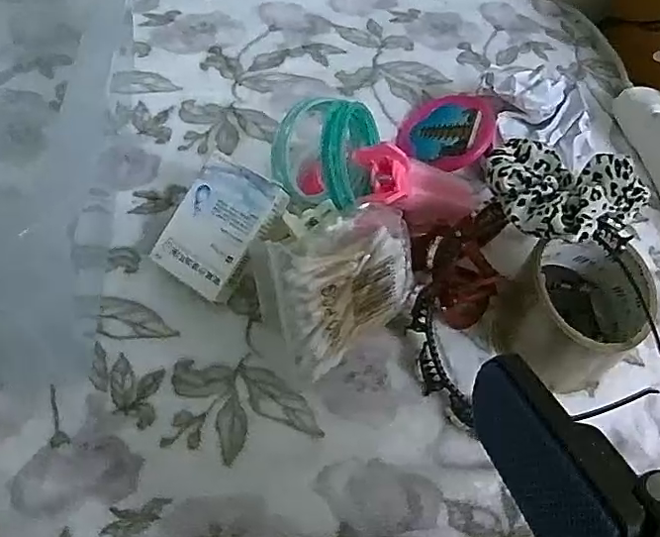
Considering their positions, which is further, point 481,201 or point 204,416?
point 481,201

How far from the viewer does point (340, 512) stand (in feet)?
0.897

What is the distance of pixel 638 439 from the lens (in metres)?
0.321

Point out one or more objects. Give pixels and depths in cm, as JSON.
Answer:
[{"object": "tape roll", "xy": [592, 295], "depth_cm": 35.3}, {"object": "small white box", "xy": [216, 231], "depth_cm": 31.0}, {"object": "pink clip", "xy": [389, 176], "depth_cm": 31.6}, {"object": "spotted scrunchie", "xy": [562, 186], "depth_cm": 28.9}, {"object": "cotton swab pack", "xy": [334, 285], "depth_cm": 28.2}]

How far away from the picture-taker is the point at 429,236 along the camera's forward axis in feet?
1.112

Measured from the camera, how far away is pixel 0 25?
1.376 feet

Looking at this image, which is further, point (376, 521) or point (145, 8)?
point (145, 8)

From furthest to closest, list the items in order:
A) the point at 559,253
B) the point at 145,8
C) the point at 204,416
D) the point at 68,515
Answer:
the point at 145,8 → the point at 559,253 → the point at 204,416 → the point at 68,515

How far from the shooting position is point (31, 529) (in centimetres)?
24.3

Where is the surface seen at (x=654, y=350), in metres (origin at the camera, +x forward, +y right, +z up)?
(0.357, 0.215, -0.059)

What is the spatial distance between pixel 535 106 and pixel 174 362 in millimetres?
270

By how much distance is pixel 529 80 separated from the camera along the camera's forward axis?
37.5cm

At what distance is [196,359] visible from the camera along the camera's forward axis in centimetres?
31.0

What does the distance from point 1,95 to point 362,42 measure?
0.289 m

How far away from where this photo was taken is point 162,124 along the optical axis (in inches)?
15.42

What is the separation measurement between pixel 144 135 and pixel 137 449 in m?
0.211

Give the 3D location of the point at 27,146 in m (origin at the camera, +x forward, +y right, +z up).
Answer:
(0.363, -0.200, 0.079)

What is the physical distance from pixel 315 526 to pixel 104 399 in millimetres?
122
